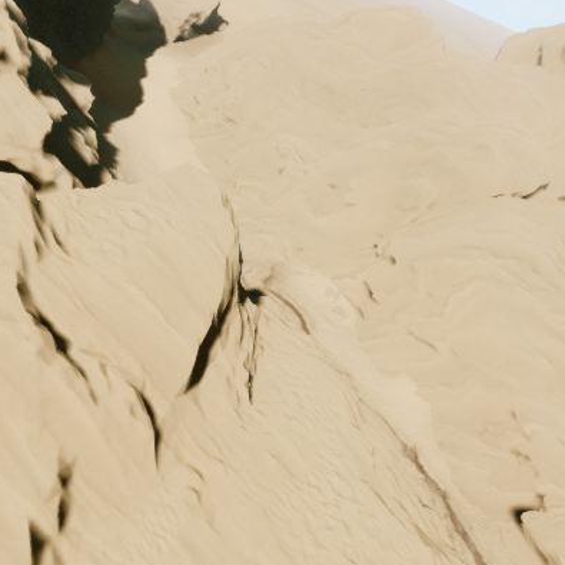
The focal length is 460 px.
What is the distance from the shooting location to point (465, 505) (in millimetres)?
25204

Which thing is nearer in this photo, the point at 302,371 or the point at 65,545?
the point at 65,545

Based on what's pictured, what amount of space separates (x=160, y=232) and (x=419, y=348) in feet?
69.8

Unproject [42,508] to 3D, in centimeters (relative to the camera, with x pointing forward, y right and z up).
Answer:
(866, -511, -480)

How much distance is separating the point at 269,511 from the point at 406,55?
1557 inches

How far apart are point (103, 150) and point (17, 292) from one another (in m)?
31.9

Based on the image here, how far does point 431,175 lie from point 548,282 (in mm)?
10113

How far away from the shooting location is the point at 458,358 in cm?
2838

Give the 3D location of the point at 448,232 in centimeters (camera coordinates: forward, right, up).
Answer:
(3057, 999, 286)

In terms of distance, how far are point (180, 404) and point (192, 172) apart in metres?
8.93

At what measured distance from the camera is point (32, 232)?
11.7 m

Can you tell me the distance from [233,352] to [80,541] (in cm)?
830

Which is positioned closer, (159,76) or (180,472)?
(180,472)

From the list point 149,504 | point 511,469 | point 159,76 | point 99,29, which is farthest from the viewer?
point 159,76

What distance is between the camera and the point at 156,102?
48128mm

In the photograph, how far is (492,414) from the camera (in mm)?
26802

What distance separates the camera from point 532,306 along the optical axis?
27675mm

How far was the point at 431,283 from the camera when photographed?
29.9m

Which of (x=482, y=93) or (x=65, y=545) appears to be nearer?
(x=65, y=545)

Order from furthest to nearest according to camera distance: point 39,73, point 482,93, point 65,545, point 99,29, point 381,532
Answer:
point 99,29
point 482,93
point 39,73
point 381,532
point 65,545

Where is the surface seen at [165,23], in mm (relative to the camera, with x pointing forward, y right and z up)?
(60674, -15367, 32389)

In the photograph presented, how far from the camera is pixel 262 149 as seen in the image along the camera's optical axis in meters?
40.3

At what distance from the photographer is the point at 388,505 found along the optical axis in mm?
16298
